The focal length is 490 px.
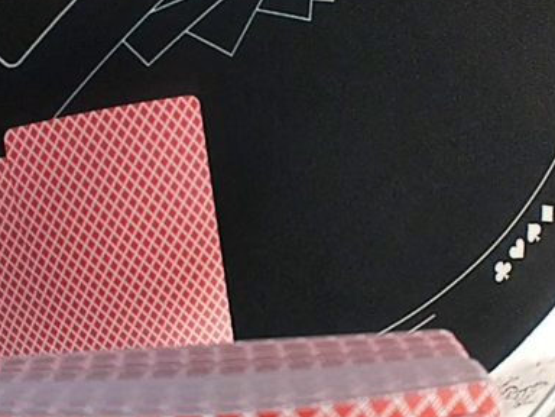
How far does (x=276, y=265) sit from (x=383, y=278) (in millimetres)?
41

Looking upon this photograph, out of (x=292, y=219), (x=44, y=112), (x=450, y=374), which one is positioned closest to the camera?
(x=450, y=374)

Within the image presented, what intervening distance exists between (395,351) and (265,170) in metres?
0.107

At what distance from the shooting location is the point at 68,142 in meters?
0.141

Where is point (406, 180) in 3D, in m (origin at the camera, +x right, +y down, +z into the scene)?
(0.046, -0.010, 0.169)

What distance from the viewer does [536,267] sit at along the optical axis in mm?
190

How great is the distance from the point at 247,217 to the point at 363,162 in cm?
4.4

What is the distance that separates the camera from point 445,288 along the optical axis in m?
0.181

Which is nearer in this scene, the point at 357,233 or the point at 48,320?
the point at 48,320

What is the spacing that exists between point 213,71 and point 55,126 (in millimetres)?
52

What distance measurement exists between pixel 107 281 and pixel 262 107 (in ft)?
0.246

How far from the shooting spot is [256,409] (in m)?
0.044

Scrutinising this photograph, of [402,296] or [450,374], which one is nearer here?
[450,374]

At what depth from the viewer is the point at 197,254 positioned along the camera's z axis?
15.6 cm

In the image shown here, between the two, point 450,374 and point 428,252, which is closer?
point 450,374

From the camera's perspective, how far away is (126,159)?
14.6 cm

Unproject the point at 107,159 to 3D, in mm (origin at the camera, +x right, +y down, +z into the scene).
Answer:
(-52, -16, 145)

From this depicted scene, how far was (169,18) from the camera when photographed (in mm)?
143

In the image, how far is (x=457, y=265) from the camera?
180mm

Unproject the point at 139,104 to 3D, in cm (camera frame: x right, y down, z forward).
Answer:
(-4.2, -3.2, 14.4)

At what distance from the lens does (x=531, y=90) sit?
176 millimetres

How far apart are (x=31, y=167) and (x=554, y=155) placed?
198mm

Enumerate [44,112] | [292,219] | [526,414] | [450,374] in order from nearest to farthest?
[450,374]
[44,112]
[292,219]
[526,414]
